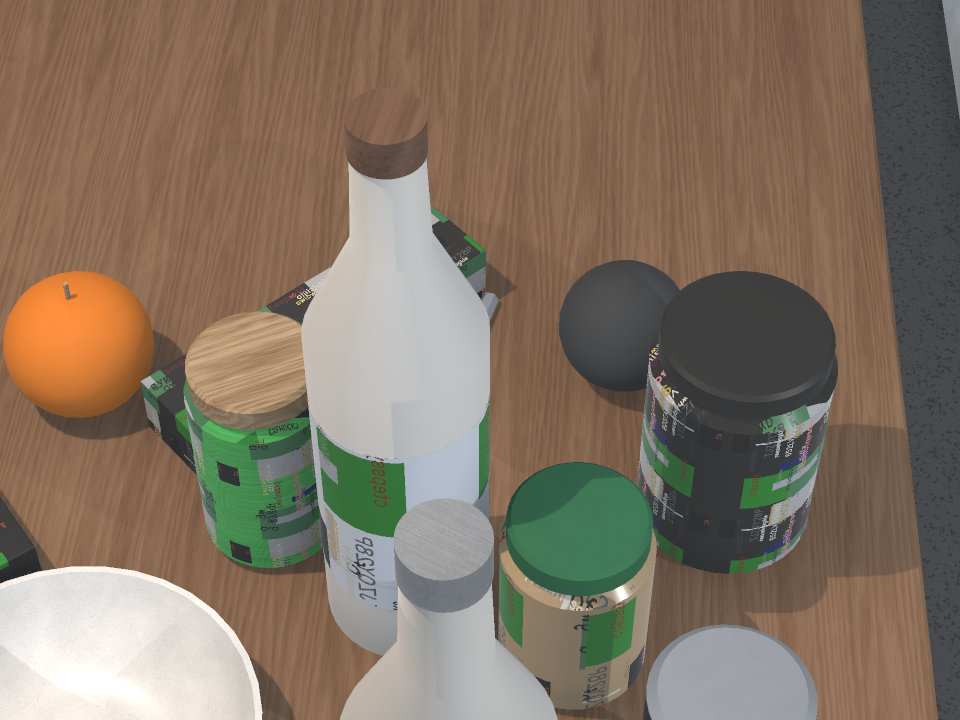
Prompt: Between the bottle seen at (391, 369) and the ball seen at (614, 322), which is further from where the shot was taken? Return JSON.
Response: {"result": "ball"}

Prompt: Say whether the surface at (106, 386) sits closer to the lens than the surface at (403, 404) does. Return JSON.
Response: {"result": false}

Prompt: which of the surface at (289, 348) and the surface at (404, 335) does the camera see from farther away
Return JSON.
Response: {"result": "surface at (289, 348)"}

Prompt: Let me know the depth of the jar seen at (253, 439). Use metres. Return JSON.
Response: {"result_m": 0.870}

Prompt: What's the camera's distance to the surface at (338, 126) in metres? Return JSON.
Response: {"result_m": 1.151}

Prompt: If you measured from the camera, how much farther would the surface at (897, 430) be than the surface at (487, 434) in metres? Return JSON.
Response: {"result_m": 0.167}

